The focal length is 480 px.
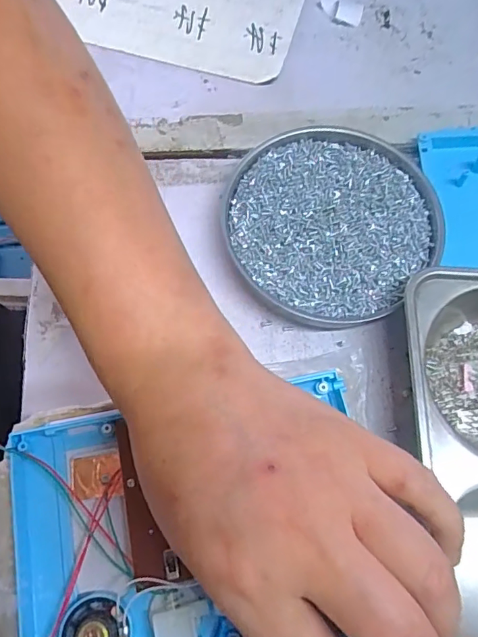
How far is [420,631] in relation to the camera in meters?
0.14

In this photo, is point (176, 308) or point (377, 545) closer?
point (377, 545)

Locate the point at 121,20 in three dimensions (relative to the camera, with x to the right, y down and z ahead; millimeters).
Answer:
(-92, -232, 374)

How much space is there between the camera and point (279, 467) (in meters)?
0.16

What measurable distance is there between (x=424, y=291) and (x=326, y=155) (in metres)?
0.12

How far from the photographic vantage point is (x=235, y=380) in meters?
0.19

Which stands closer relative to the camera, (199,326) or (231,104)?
(199,326)

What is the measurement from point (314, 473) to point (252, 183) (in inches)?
8.16

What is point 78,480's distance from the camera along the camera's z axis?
9.21 inches

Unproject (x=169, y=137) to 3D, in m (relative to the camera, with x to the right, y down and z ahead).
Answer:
(-0.048, -0.127, 0.336)

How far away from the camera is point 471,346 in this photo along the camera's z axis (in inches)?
11.49

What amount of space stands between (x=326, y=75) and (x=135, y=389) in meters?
0.29

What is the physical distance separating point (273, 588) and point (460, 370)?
0.646 ft

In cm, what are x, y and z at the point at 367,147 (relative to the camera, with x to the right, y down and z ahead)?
(8.7, -11.6, 32.5)

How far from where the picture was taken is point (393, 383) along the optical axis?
0.952 feet

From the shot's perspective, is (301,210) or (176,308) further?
(301,210)

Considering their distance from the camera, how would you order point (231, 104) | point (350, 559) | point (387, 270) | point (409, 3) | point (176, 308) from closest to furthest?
point (350, 559) → point (176, 308) → point (387, 270) → point (231, 104) → point (409, 3)

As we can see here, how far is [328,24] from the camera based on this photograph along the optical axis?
38.1 cm

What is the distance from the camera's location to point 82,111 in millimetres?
194

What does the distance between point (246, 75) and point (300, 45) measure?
5.3cm

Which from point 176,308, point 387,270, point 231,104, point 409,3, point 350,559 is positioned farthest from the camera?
point 409,3

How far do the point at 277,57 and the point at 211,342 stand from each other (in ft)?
0.90

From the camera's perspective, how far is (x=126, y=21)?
374 millimetres
